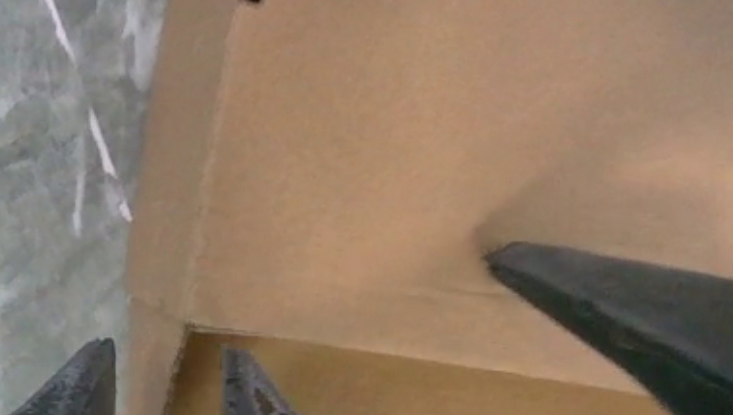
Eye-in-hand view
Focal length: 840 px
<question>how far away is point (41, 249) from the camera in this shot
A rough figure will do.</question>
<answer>0.19 metres.</answer>
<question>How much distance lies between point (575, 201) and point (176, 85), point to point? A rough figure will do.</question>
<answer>0.09 metres.</answer>
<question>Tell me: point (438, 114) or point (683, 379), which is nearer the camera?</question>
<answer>Point (683, 379).</answer>
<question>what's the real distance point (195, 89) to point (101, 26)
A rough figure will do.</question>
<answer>0.05 metres.</answer>
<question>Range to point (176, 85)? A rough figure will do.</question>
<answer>0.18 metres.</answer>
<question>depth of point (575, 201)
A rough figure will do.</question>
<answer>0.19 metres.</answer>
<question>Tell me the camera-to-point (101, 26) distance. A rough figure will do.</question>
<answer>0.20 metres.</answer>
